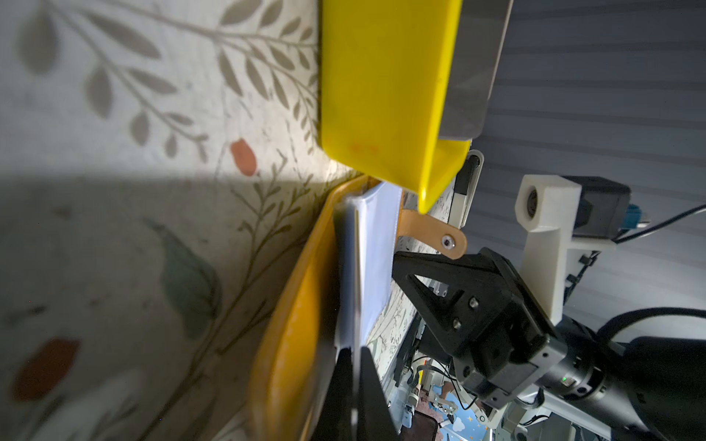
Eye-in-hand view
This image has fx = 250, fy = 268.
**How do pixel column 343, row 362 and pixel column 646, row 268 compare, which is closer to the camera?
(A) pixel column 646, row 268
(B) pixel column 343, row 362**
B

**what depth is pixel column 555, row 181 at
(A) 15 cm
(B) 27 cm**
A

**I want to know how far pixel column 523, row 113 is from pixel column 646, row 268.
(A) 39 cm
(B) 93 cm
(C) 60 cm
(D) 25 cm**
A

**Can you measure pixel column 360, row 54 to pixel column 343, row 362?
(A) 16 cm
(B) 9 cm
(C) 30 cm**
B

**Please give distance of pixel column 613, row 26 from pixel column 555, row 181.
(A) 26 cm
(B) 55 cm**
B

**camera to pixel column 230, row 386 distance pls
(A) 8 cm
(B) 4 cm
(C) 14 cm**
A

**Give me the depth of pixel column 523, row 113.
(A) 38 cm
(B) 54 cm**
B

